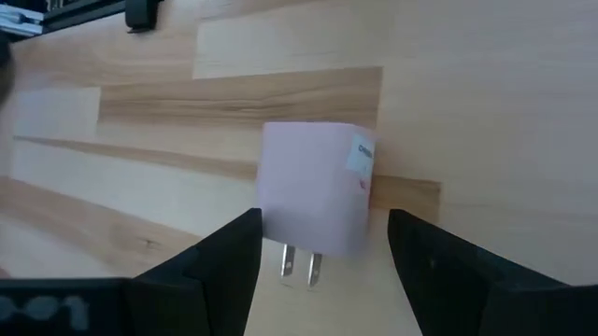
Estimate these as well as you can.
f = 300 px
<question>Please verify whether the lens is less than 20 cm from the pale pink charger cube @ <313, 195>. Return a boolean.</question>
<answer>True</answer>
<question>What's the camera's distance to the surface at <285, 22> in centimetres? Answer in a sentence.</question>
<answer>The surface at <285, 22> sits about 14.3 cm away.</answer>
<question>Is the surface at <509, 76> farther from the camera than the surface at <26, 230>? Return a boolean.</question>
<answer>False</answer>
